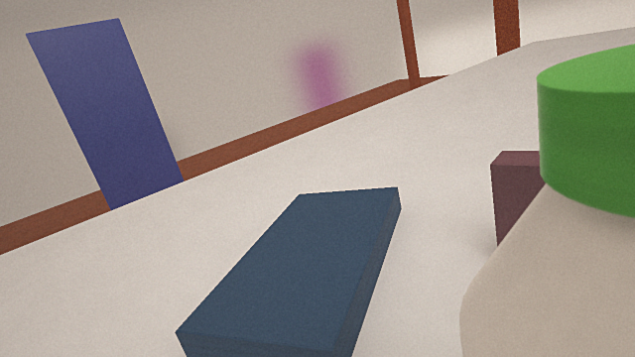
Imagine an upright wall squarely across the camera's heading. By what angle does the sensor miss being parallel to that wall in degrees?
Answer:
~20 degrees
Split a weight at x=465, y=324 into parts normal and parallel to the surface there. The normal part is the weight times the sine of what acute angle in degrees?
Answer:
~31 degrees
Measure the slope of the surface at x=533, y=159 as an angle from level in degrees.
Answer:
~1 degree
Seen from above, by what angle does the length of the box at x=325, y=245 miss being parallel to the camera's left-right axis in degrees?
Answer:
~69 degrees
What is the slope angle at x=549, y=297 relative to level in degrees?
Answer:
~59 degrees
